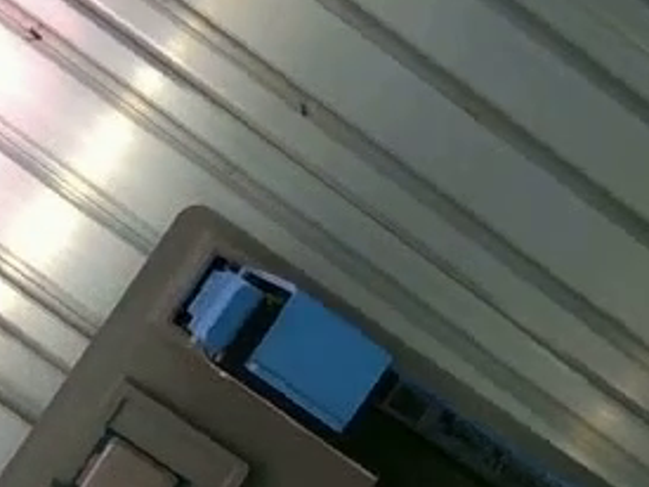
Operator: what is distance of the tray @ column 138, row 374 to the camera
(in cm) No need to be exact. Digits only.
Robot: 35
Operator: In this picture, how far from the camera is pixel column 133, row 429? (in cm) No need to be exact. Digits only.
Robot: 34
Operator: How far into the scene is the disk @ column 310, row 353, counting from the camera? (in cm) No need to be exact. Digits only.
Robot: 21
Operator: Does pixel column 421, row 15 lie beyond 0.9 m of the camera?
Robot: no
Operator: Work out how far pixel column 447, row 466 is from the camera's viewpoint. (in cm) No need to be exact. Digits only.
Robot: 22
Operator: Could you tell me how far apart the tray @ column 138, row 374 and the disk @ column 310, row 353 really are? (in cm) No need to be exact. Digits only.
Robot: 16
